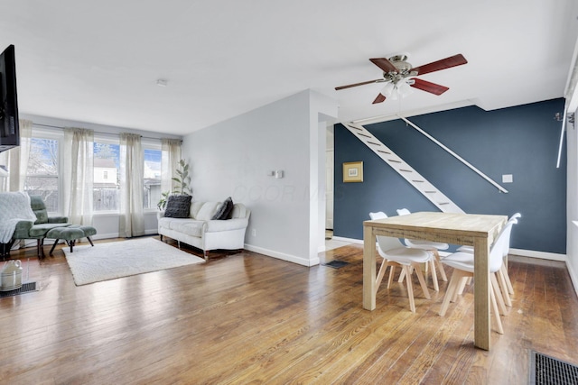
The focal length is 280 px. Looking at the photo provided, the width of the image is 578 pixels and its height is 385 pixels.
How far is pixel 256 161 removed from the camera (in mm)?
4668

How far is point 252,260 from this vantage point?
411cm

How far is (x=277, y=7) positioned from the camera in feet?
6.87

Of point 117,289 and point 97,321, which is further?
point 117,289

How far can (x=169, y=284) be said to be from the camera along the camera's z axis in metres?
3.03

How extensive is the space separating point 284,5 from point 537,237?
4.69 meters

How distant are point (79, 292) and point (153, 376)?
1834 mm

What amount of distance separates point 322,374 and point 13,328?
229 centimetres

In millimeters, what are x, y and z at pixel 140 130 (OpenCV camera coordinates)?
(-3406, -1429, 6359)

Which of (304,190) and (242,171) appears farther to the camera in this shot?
(242,171)

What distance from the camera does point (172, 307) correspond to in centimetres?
243

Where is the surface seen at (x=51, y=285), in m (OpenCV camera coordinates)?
(-2.56, 1.00, 2.98)

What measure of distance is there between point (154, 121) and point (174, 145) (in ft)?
4.36

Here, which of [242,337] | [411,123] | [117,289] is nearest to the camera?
[242,337]

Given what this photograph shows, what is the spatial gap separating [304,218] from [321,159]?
1.21 meters

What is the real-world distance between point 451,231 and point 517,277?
6.87 ft

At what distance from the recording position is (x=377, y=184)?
5.25 meters

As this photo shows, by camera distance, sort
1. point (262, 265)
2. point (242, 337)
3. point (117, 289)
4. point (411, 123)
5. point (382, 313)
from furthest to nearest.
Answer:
point (411, 123) > point (262, 265) > point (117, 289) > point (382, 313) > point (242, 337)

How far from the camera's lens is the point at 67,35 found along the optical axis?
2.46 metres

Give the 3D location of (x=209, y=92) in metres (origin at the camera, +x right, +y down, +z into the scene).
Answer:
(-1.12, -1.42, 3.92)

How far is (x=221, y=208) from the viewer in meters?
4.60

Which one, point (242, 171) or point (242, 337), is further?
point (242, 171)

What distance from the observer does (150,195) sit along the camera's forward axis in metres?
6.72
